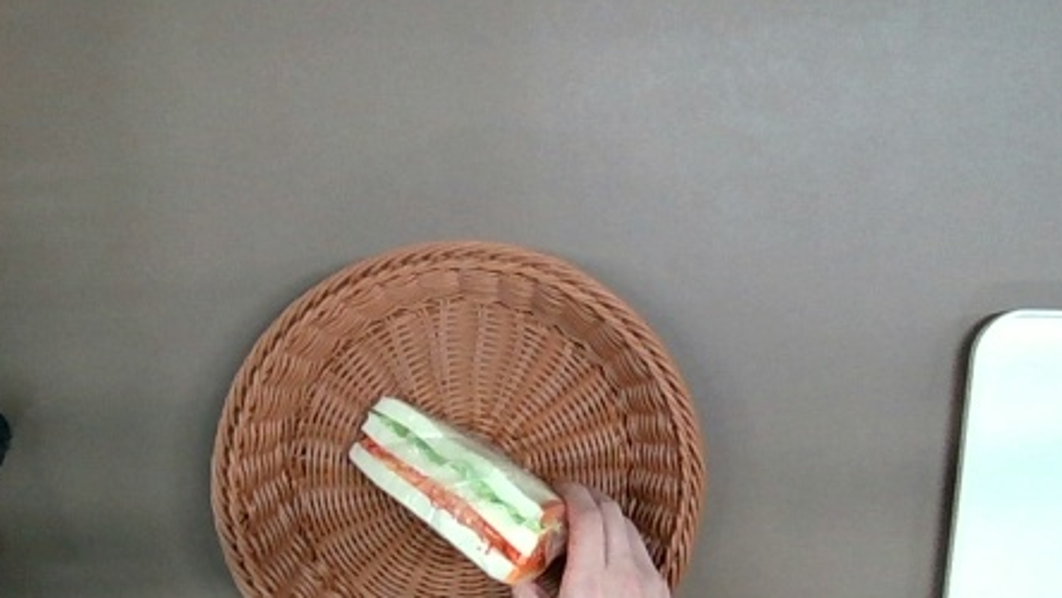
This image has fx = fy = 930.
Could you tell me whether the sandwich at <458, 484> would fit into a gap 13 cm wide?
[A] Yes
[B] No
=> A
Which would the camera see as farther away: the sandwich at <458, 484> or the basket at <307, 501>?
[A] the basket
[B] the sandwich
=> A
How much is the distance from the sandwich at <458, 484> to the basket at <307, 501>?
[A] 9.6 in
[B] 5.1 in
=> B
